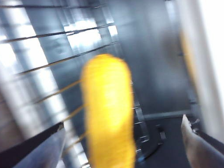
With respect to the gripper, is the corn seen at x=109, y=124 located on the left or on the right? left
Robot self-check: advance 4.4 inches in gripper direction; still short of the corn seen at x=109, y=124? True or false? false
